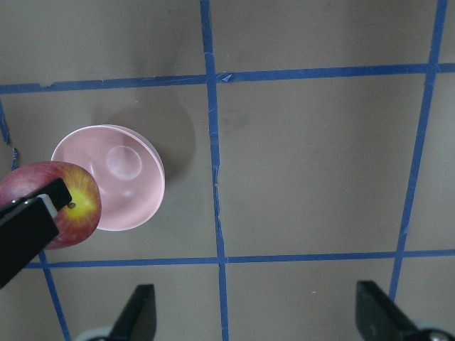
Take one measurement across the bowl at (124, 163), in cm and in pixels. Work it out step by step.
Real size ≈ 11.7 cm
Edge pixels: (85, 127), (147, 219)
Size in the image = √((147 − 85)² + (219 − 127)²) = 111 px
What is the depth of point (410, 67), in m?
0.35
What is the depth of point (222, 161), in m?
0.39
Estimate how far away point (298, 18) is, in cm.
33.2
